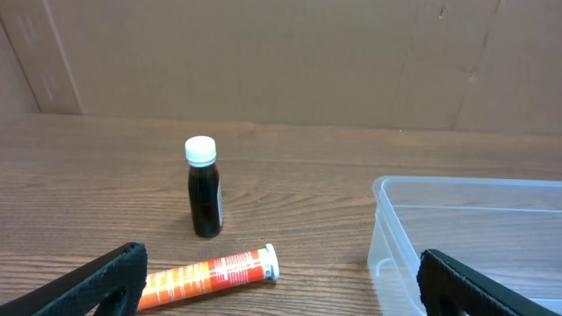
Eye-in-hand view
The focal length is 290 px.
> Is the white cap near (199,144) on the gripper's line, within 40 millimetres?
No.
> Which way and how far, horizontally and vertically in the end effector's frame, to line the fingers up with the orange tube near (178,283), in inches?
3.5 inches left, 5.3 inches down.
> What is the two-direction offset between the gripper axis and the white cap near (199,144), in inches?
3.2 inches left, 1.6 inches down.
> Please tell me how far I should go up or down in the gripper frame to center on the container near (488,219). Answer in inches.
4.5 inches down.
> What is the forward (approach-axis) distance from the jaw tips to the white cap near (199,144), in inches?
7.5 inches.
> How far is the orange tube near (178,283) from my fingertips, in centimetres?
19.1 centimetres.
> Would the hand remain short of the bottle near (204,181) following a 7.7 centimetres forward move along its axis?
Yes.
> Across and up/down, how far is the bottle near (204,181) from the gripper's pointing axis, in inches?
3.1 inches left, 3.0 inches down.
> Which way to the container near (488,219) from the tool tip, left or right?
Right.
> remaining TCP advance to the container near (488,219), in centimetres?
16.6 centimetres.
